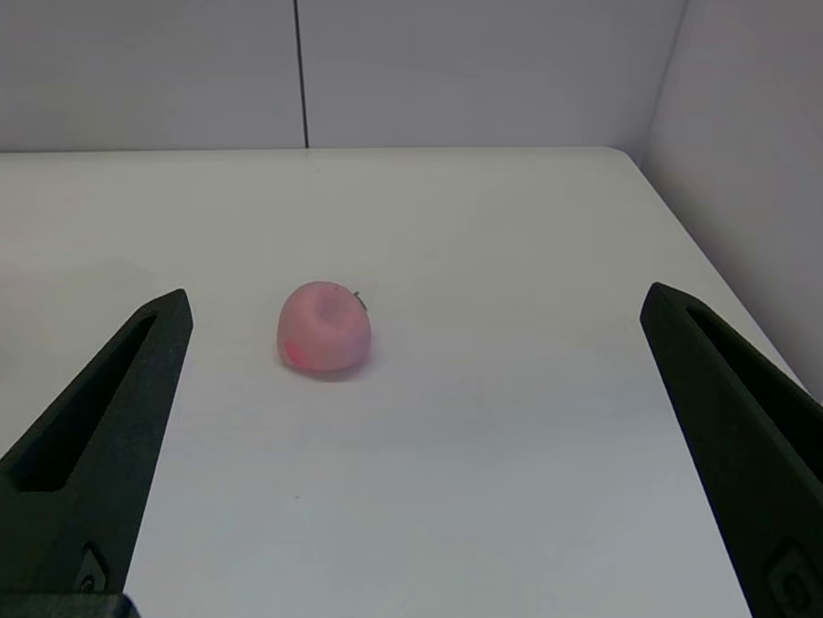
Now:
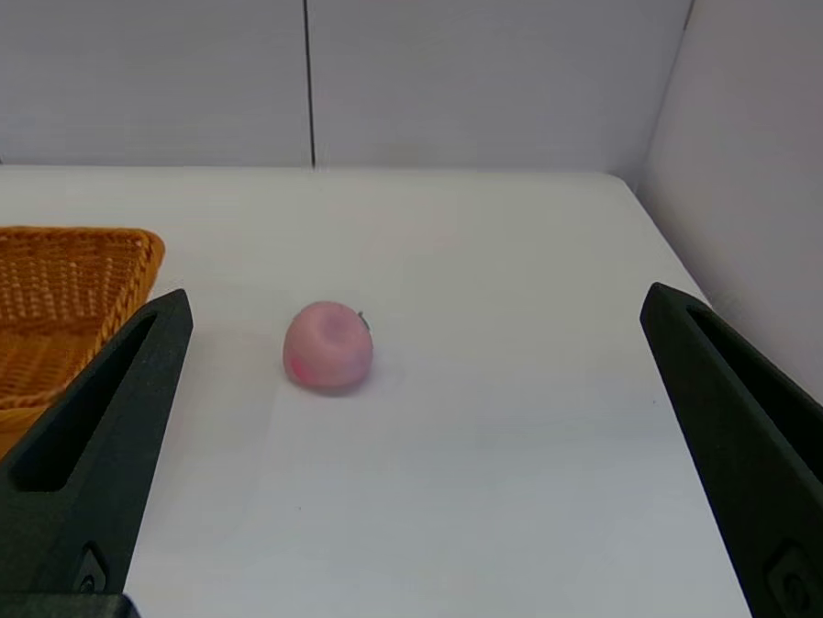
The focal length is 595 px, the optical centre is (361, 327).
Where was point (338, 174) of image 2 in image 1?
[331, 155]
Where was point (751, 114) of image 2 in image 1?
[760, 79]
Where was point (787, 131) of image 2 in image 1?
[798, 95]
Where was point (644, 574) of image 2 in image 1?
[660, 557]
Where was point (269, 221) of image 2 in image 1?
[262, 205]
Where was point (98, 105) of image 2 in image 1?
[84, 90]
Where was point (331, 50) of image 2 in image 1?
[322, 27]
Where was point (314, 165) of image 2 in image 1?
[307, 146]
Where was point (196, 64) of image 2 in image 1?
[183, 45]
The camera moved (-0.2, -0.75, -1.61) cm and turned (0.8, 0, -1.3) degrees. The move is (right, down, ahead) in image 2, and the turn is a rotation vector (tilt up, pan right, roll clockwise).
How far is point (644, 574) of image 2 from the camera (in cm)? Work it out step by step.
Match in image 1: (660, 557)
Lens distortion: small
With the camera's turn undone = (660, 557) rotated by (-0.8, 0, 1.3) degrees = (656, 573)
Parallax in x = 656 - 644 = 12 px
Pixels from centre = 656 - 361 = 295 px
Depth = (focal length * move right - pixels from centre * move ahead) / parallax = (595 * (-0.2) - 295 * (-1.61)) / 12 = (-119 - (-474.95)) / 12 = 355.95 / 12 = 29.7 cm
